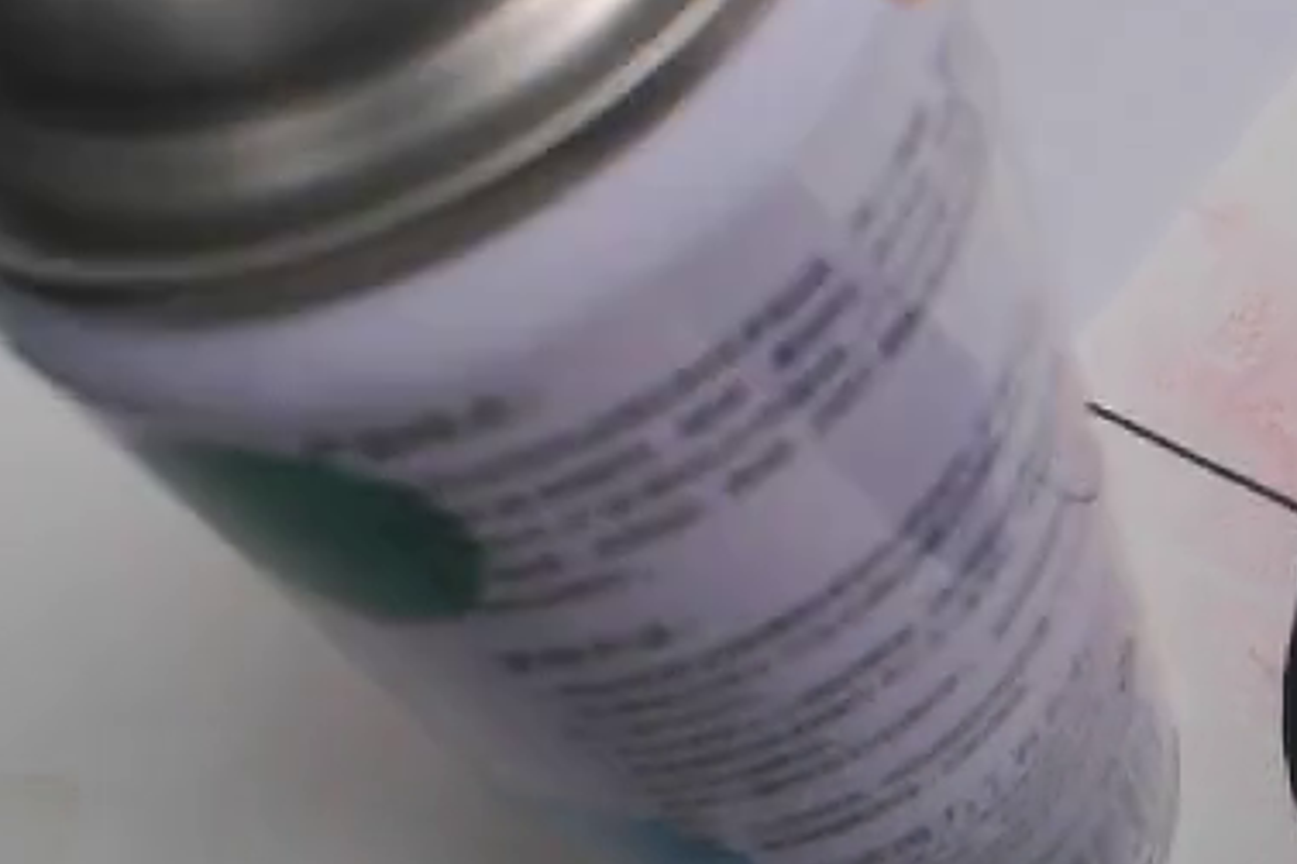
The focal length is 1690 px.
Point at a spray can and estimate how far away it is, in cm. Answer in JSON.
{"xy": [424, 70], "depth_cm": 7.5}
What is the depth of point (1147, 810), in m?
0.160
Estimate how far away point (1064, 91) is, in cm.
23.7
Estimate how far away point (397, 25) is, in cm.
7.5
